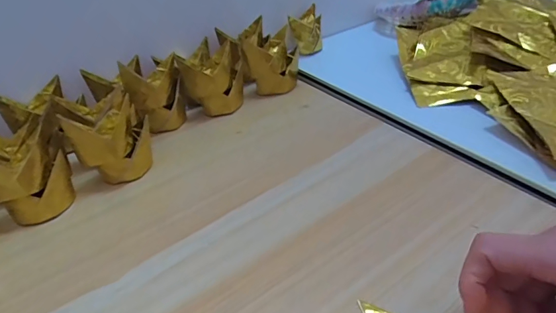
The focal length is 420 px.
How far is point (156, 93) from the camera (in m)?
0.396
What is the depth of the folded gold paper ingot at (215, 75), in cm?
44.9
